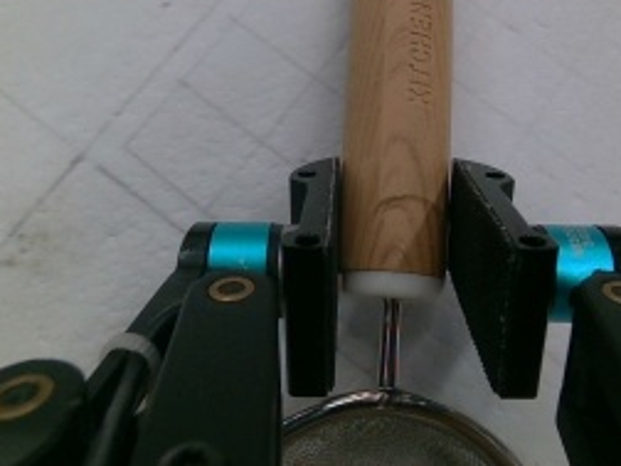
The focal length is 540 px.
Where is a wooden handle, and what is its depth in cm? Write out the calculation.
Position in the image: (397, 117)
Edges: (348, 88), (449, 92)
Apparent size = √((449 - 348)² + (92 - 88)²) = 101 px
Actual size ≈ 1.8 cm
Depth = focal length × actual size / apparent size = 540 × 1.8 / 101 = 9.6 cm
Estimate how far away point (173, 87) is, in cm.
12.6
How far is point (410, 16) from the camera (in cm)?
9.7
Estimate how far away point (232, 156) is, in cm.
12.3
